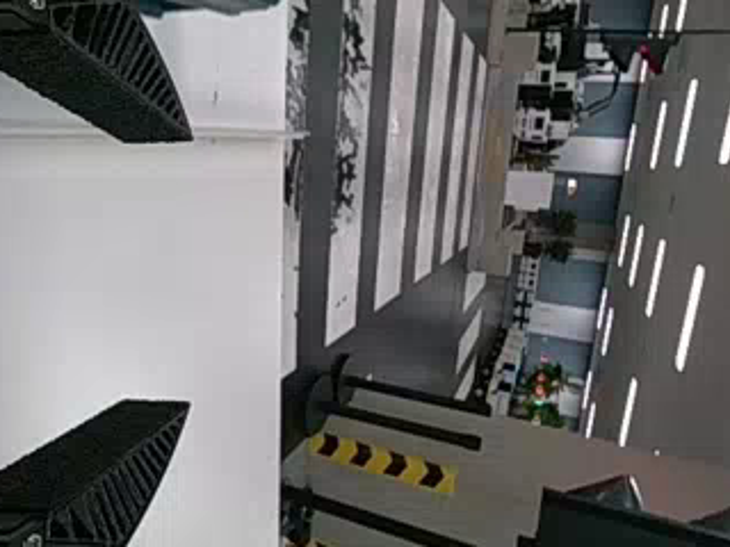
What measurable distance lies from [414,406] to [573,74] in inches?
310.39

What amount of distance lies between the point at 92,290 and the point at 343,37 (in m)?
2.268

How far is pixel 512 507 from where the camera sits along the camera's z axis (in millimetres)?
2301

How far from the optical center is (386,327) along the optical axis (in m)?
3.681

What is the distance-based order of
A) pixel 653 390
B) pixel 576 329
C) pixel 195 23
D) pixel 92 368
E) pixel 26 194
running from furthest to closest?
pixel 576 329 > pixel 653 390 > pixel 195 23 > pixel 92 368 > pixel 26 194

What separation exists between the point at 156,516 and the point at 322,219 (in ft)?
6.609

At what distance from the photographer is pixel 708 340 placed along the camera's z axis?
4989 mm

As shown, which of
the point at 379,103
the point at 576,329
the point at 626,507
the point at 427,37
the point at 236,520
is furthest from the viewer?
the point at 576,329

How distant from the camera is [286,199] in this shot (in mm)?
2107

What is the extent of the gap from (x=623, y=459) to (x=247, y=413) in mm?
2708

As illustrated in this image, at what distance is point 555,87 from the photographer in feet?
28.693

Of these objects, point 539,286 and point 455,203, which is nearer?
point 455,203

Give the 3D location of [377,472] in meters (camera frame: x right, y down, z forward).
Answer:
(0.064, 1.016, 2.514)

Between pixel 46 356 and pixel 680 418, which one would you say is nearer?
pixel 46 356

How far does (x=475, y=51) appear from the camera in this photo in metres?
5.163

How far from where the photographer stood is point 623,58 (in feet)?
18.271

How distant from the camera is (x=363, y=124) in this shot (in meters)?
2.742

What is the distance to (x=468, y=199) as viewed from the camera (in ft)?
19.851

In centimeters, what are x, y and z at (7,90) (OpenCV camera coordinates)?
(-23.5, -12.1, 32.3)

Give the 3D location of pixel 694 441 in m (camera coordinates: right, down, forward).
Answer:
(3.271, 1.666, 4.855)

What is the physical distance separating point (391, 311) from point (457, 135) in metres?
2.151

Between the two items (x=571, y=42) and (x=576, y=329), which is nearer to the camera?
(x=571, y=42)

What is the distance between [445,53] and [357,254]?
2.217 meters
